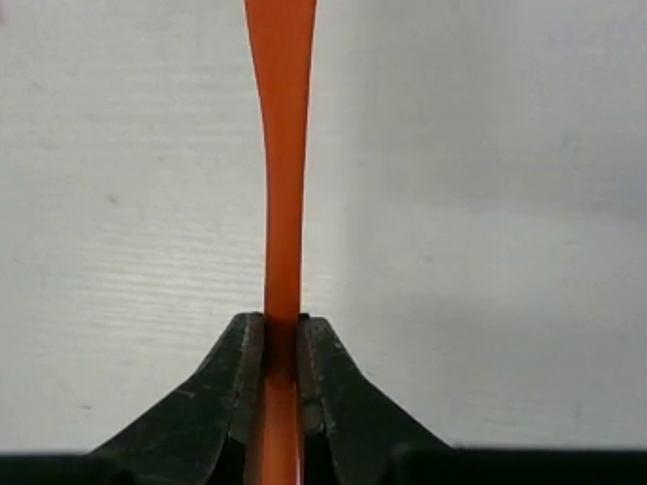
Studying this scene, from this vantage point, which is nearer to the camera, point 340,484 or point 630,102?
point 340,484

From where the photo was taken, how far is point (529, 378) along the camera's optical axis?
22.1cm

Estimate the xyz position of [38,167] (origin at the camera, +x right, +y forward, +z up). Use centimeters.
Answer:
(-8.7, 22.1, 2.3)

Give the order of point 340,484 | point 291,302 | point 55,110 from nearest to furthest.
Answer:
point 340,484 < point 291,302 < point 55,110

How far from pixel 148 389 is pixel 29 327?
44 mm

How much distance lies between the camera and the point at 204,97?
20.8 cm

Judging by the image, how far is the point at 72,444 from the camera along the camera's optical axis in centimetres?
25.0

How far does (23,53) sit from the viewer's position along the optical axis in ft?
0.69

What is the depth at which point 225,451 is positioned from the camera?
0.09 metres

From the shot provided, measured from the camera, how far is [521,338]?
0.713 feet

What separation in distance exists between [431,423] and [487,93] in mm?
100

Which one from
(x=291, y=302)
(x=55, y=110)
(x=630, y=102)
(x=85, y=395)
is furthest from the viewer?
(x=85, y=395)

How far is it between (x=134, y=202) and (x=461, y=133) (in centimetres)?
9.7

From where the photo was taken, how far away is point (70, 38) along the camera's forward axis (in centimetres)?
20.8

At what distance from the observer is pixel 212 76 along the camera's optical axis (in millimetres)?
206

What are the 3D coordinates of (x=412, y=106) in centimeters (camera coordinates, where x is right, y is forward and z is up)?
(2.4, 20.2, 3.7)

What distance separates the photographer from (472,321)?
218 millimetres

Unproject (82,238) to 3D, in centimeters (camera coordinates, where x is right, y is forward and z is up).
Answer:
(-7.5, 22.6, 0.1)

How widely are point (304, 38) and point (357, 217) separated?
0.09 m

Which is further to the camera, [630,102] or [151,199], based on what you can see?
[151,199]

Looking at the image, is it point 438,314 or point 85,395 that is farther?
point 85,395

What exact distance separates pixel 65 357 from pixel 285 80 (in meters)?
0.15
